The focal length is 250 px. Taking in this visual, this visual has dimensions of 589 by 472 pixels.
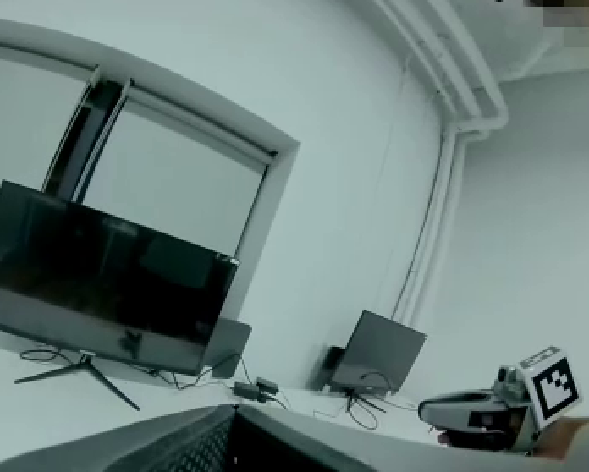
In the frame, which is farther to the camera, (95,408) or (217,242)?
(217,242)

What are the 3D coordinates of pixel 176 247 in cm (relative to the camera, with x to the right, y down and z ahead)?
(-27.6, 2.2, 56.2)

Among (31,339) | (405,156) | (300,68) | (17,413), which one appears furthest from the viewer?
(405,156)

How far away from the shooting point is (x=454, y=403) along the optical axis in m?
0.26

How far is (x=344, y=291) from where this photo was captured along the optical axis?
129.8 cm

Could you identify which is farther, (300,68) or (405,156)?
(405,156)

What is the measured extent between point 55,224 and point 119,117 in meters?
0.64

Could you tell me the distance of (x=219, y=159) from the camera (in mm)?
1089

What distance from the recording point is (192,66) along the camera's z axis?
2.682ft

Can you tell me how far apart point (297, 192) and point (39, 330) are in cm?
100.8

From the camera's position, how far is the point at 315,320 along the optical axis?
1191 mm

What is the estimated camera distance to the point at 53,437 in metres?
0.25

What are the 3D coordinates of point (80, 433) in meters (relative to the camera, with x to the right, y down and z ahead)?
(-0.422, 0.399, 0.301)

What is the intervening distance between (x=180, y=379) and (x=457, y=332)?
5.373 feet

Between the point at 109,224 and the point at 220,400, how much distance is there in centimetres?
65.1

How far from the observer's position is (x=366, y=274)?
1.40 metres

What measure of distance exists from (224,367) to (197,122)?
1005 mm

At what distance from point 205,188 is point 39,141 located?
68.7cm

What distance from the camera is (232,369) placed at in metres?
0.85

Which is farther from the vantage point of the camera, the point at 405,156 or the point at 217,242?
the point at 405,156

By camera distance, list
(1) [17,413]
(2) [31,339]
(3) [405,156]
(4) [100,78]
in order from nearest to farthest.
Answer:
1. (1) [17,413]
2. (2) [31,339]
3. (4) [100,78]
4. (3) [405,156]

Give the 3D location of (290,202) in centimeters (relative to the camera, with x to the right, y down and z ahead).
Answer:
(-1.6, -14.0, 106.9)

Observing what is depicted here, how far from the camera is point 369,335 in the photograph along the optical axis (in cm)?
107.7
